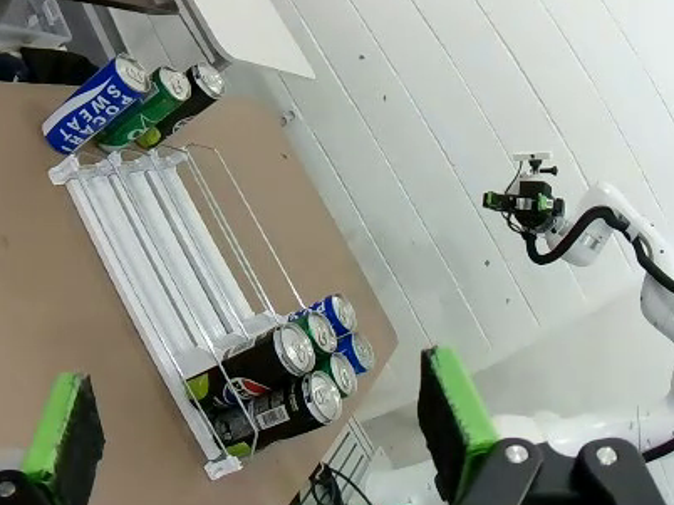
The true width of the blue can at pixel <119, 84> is 50 millimetres.
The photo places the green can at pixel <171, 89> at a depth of 692 millimetres.
